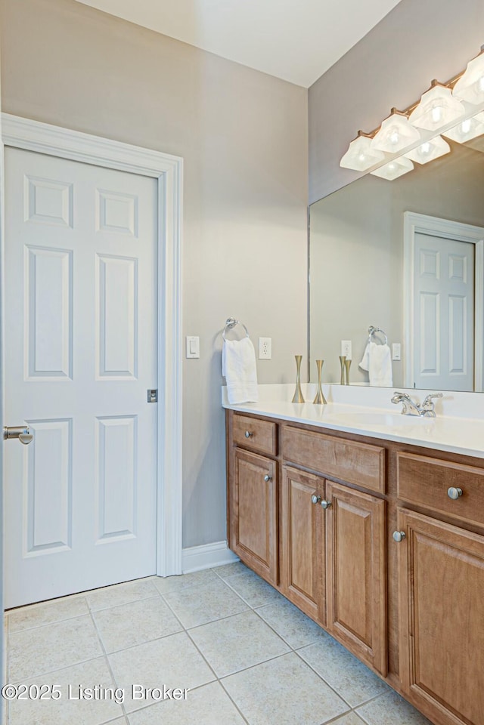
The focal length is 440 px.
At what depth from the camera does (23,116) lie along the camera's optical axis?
1.84 meters

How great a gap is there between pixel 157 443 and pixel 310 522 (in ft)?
2.87

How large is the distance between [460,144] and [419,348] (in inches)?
31.8

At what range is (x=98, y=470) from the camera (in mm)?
2049

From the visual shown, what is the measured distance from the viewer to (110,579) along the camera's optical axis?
206cm

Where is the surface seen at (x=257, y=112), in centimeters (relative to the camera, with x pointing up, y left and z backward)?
(136, -8, -240)

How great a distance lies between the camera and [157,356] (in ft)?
7.11

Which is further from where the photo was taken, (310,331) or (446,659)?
(310,331)

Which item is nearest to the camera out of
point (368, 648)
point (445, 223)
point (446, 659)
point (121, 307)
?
point (446, 659)

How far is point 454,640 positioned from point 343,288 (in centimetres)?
163

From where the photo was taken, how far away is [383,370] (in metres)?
2.04

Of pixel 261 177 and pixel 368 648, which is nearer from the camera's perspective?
pixel 368 648

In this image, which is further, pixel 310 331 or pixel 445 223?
pixel 310 331

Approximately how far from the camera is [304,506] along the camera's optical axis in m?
1.68

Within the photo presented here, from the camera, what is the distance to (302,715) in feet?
4.29

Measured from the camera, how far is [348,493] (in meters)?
1.46

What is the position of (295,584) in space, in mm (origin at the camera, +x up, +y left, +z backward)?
(-874, -209, -1726)

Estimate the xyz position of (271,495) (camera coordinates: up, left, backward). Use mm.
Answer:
(-567, -128, -1879)

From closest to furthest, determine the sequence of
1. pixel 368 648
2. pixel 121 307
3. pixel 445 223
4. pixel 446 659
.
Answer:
pixel 446 659
pixel 368 648
pixel 445 223
pixel 121 307

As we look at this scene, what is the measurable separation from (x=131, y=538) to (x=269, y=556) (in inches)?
27.1

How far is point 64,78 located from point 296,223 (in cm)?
132

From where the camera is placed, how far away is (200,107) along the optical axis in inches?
88.1

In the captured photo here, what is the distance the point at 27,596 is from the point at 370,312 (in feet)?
6.58
